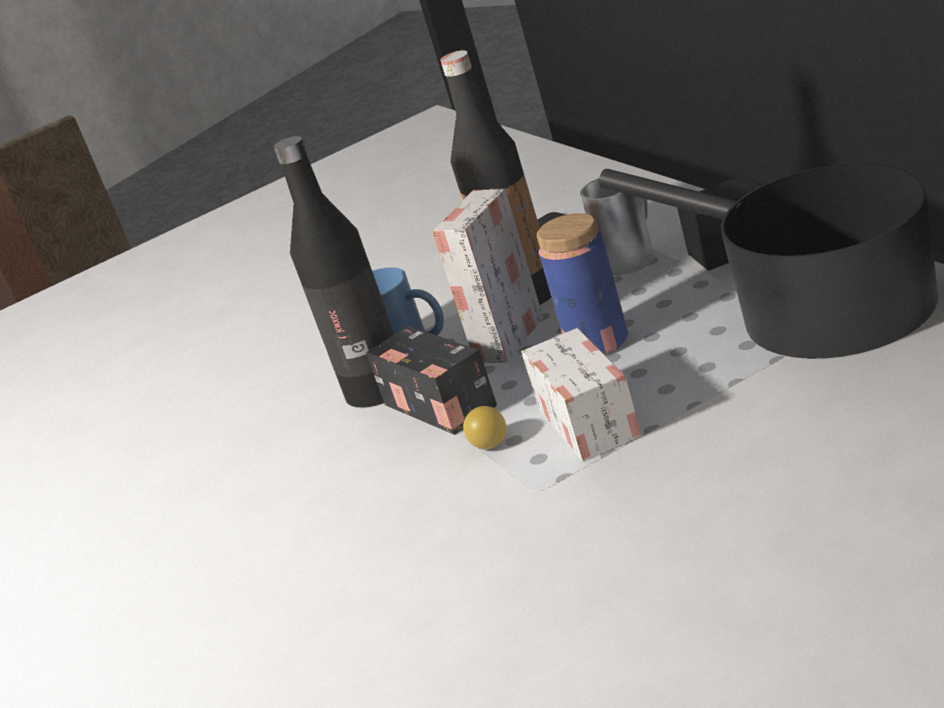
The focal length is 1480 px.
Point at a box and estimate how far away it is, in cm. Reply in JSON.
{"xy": [489, 274], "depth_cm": 158.4}
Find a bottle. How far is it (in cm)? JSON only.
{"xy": [334, 278], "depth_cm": 154.6}
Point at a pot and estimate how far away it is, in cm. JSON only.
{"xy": [827, 285], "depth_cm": 139.9}
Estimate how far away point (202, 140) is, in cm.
551.7
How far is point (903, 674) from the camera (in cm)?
105.3
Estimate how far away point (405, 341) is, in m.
1.57
